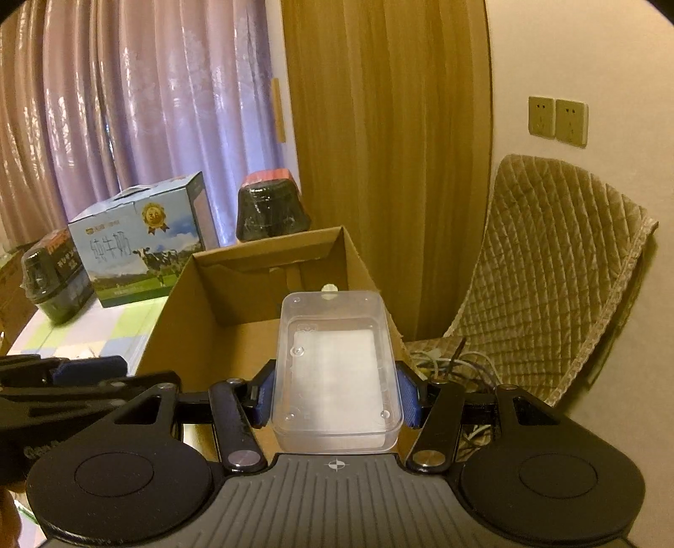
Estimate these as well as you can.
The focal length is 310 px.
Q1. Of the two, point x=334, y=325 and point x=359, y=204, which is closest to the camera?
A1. Pretty sure it's point x=334, y=325.

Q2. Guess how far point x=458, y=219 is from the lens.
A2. Point x=458, y=219 sits about 79.6 cm away.

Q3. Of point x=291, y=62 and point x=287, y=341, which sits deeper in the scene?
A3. That's point x=291, y=62.

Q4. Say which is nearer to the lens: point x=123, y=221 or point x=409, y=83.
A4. Point x=123, y=221, by the look of it.

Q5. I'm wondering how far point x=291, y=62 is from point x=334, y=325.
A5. It's about 61.4 cm.

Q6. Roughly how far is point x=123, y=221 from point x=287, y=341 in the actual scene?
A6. Roughly 49.5 cm.

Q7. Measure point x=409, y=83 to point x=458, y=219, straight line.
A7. Straight line: 38.5 cm.

